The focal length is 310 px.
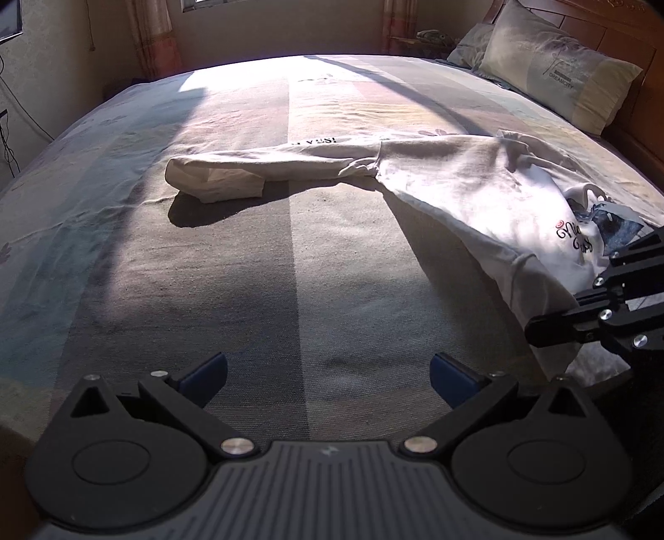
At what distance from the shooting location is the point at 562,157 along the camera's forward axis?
44.9 cm

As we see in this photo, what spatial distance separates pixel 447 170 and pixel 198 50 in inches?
94.22

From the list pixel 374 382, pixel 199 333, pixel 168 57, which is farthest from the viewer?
pixel 168 57

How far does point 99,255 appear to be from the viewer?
290 mm

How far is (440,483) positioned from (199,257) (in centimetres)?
28.7

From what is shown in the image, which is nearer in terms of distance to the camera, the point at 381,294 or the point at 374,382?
the point at 374,382

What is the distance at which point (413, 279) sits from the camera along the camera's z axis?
267 mm

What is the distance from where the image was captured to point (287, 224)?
312 mm

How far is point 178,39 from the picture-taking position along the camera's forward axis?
167.9cm

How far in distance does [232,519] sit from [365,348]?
0.620 ft

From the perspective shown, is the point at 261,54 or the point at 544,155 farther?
the point at 261,54

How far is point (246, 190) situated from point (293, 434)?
268 millimetres

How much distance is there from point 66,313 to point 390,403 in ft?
1.054

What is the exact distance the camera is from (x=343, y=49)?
1974 millimetres

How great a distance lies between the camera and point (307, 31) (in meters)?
1.850

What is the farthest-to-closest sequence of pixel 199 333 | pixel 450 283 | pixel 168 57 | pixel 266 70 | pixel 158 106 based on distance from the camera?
pixel 168 57, pixel 266 70, pixel 158 106, pixel 450 283, pixel 199 333

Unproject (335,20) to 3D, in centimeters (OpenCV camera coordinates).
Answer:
(2.7, -190.0, 180.9)

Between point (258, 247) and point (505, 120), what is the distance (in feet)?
2.186

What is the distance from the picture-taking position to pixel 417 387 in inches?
7.96

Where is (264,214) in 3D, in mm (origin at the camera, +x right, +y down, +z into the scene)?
(-72, -59, 324)

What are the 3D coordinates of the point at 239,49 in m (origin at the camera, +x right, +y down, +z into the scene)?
(-0.691, -1.674, 1.859)

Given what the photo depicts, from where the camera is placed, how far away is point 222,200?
34.3cm

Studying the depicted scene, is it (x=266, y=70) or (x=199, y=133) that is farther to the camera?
(x=266, y=70)
